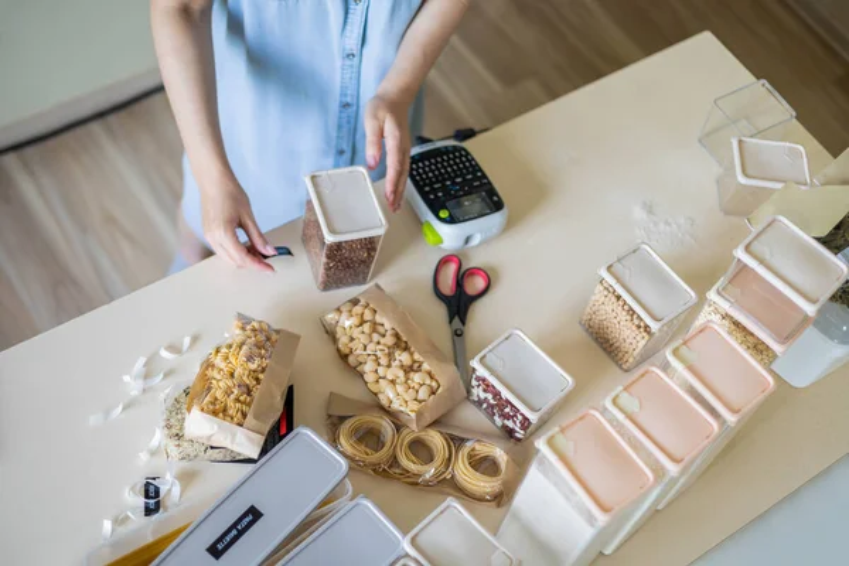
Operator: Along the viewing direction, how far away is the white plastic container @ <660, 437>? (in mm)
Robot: The camera sees the white plastic container @ <660, 437> at a depth of 1310 mm.
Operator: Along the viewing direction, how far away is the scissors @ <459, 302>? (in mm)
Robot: The camera sees the scissors @ <459, 302> at a depth of 1619 mm.
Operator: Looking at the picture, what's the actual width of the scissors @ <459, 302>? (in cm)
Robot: The breadth of the scissors @ <459, 302> is about 5.7 cm.
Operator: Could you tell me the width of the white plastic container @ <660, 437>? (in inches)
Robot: From the image, the width of the white plastic container @ <660, 437> is estimated at 4.5 in.
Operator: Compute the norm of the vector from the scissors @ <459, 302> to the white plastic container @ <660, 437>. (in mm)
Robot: Measured in 3D, the distance from the scissors @ <459, 302> to the white plastic container @ <660, 437> is 394 mm.
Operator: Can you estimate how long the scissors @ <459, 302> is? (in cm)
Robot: The maximum extent of the scissors @ <459, 302> is roughly 17.4 cm.
